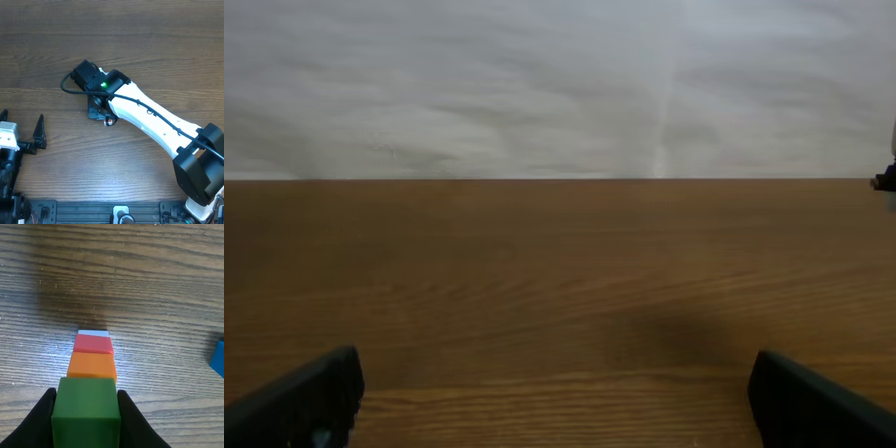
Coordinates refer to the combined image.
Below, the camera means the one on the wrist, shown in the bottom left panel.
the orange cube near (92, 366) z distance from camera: 4.4 in
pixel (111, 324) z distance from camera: 7.0 in
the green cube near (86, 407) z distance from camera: 3.1 in
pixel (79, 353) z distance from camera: 4.9 in
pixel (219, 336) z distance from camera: 7.5 in
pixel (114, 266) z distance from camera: 6.4 in
